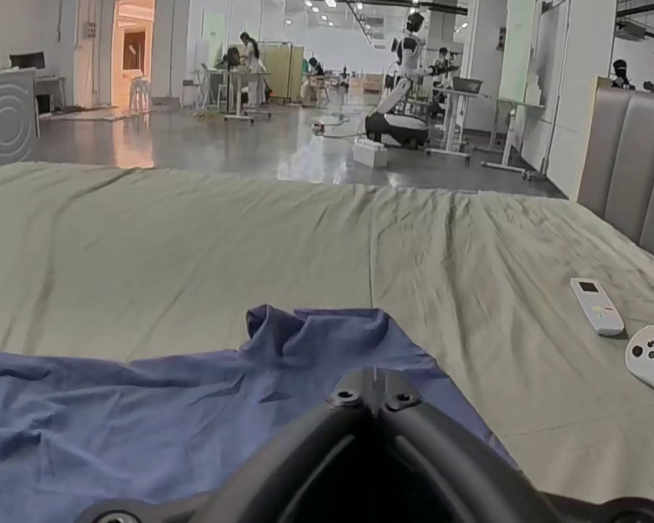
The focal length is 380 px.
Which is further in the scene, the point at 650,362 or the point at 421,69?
the point at 421,69

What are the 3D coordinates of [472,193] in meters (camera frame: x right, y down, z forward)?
(0.393, -0.180, 0.955)

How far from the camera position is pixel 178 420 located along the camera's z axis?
311 millimetres

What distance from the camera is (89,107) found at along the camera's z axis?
237.73 inches

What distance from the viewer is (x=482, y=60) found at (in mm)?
4698

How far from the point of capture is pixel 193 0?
5489 mm

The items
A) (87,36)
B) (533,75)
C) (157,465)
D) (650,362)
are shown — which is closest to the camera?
(157,465)

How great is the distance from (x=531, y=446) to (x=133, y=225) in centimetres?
71.3

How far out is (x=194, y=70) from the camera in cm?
611.8

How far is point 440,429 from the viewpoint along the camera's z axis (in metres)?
0.079

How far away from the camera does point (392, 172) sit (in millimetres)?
3066

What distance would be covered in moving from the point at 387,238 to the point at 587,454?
48.9 cm

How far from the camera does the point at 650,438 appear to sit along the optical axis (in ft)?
0.858

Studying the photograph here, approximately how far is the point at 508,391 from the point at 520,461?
90 millimetres

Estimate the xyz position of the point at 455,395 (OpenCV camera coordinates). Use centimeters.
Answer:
(12.2, 13.5, 34.4)

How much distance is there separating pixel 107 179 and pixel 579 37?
327.9cm

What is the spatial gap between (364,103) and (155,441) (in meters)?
6.571

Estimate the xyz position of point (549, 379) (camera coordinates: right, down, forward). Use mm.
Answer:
(240, 139, 359)

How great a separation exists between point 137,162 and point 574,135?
3.787 meters

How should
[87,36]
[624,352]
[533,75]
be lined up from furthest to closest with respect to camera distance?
[87,36]
[533,75]
[624,352]

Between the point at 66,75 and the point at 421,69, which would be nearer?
the point at 421,69

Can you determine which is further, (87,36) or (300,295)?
(87,36)

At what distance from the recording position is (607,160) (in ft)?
2.453
